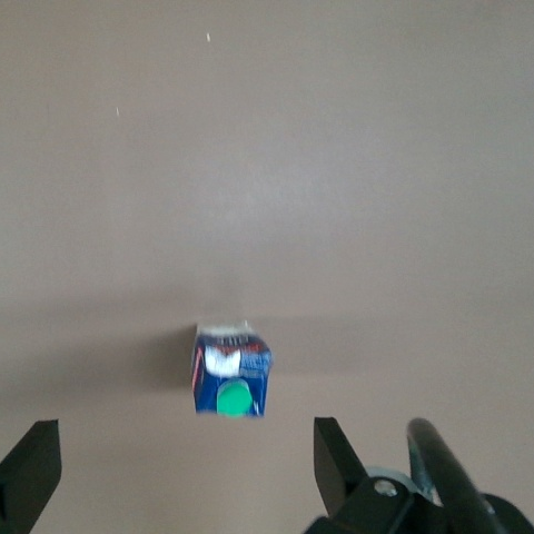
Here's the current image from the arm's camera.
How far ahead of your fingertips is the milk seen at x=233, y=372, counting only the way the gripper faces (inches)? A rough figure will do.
About 9 inches
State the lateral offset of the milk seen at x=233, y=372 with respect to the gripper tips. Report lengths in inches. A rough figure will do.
1 inch to the right
